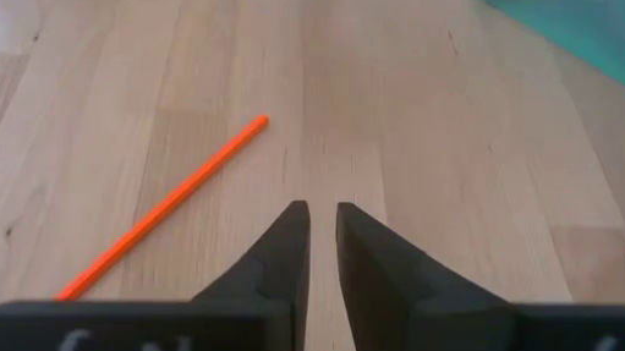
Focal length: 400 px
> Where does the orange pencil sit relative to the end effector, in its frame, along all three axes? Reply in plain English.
11.1 centimeters to the left, 6.9 centimeters down and 6.9 centimeters forward from the fingertips.
